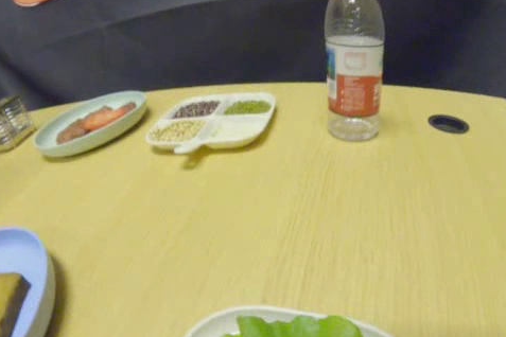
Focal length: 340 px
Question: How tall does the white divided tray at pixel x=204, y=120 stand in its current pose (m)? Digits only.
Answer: 0.022

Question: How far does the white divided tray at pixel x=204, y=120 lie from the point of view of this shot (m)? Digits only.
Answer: 0.434

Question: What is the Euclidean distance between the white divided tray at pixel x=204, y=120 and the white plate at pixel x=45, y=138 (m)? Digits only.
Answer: 0.311

